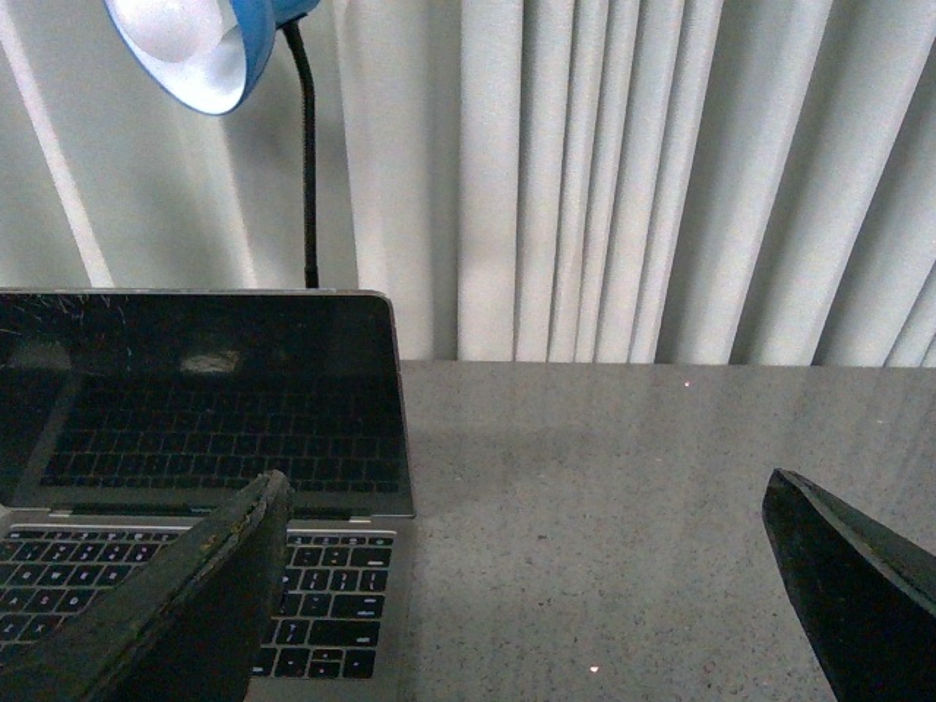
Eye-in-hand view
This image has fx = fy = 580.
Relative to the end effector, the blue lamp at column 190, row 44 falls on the left.
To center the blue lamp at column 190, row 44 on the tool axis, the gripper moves 18 cm left and 6 cm up.
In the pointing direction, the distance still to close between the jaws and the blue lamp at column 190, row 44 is 32 cm.
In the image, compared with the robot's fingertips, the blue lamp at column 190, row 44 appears higher.
